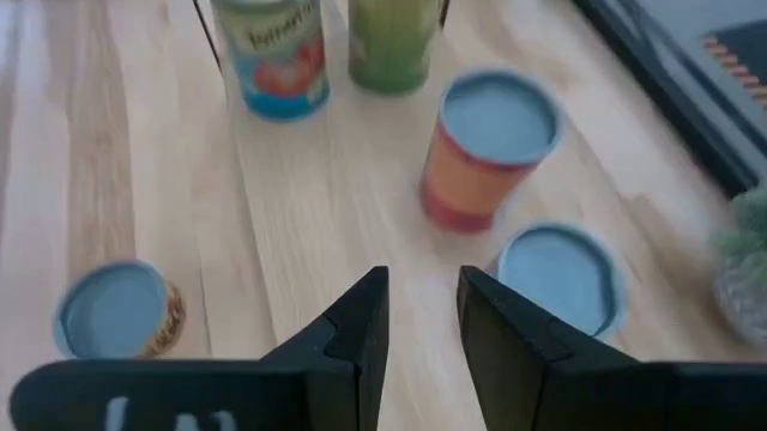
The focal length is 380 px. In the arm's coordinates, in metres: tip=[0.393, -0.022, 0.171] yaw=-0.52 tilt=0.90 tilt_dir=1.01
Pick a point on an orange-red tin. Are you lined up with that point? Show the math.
Orange-red tin: at (485, 149)
Spot straight below the gripper: (399, 361)
Error right in the picture ≈ 0.041 m
Error up in the picture ≈ 0.089 m
Picture right, in the arm's axes = (cos(yaw), sin(yaw)) = (cos(-0.52), sin(-0.52)) = (0.868, -0.497)
Picture up, in the arm's axes = (-sin(yaw), cos(yaw)) = (0.497, 0.868)
Move = error right · picture right + error up · picture up = 0.041 · (0.868, -0.497) + 0.089 · (0.497, 0.868) = (0.080, 0.057) m
New position = tip + move = (0.393, -0.022) + (0.080, 0.057) = (0.473, 0.035) m
Length of the move = √(0.080² + 0.057²) = 0.098 m
Lined up (within 0.02 m)? 0.098 ≥ 0.02, so no
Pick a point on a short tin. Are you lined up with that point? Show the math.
Short tin: at (562, 278)
Spot straight below the gripper: (399, 361)
Error right in the picture ≈ 0.082 m
Error up in the picture ≈ 0.032 m
Picture right, in the arm's axes = (cos(yaw), sin(yaw)) = (cos(-0.52), sin(-0.52)) = (0.868, -0.497)
Picture up, in the arm's axes = (-sin(yaw), cos(yaw)) = (0.497, 0.868)
Move = error right · picture right + error up · picture up = 0.082 · (0.868, -0.497) + 0.032 · (0.497, 0.868) = (0.087, -0.013) m
New position = tip + move = (0.393, -0.022) + (0.087, -0.013) = (0.480, -0.035) m
Length of the move = √(0.087² + (-0.013)²) = 0.088 m
Lined up (within 0.02 m)? 0.088 ≥ 0.02, so no
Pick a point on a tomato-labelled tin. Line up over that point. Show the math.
Tomato-labelled tin: at (273, 54)
Spot straight below the gripper: (399, 361)
Error right in the picture ≈ -0.082 m
Error up in the picture ≈ 0.169 m
Picture right, in the arm's axes = (cos(yaw), sin(yaw)) = (cos(-0.52), sin(-0.52)) = (0.868, -0.497)
Picture up, in the arm's axes = (-sin(yaw), cos(yaw)) = (0.497, 0.868)
Move = error right · picture right + error up · picture up = -0.082 · (0.868, -0.497) + 0.169 · (0.497, 0.868) = (0.013, 0.187) m
New position = tip + move = (0.393, -0.022) + (0.013, 0.187) = (0.406, 0.165) m
Length of the move = √(0.013² + 0.187²) = 0.187 m
Lined up before moving (within 0.02 m)? 0.187 ≥ 0.02, so no
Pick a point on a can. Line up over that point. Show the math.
Can: at (115, 313)
Spot straight below the gripper: (399, 361)
Error right in the picture ≈ -0.178 m
Error up in the picture ≈ 0.029 m
Picture right, in the arm's axes = (cos(yaw), sin(yaw)) = (cos(-0.52), sin(-0.52)) = (0.868, -0.497)
Picture up, in the arm's axes = (-sin(yaw), cos(yaw)) = (0.497, 0.868)
Move = error right · picture right + error up · picture up = -0.178 · (0.868, -0.497) + 0.029 · (0.497, 0.868) = (-0.140, 0.114) m
New position = tip + move = (0.393, -0.022) + (-0.140, 0.114) = (0.253, 0.092) m
Length of the move = √((-0.140)² + 0.114²) = 0.181 m
Lined up before moving (within 0.02 m)? 0.181 ≥ 0.02, so no
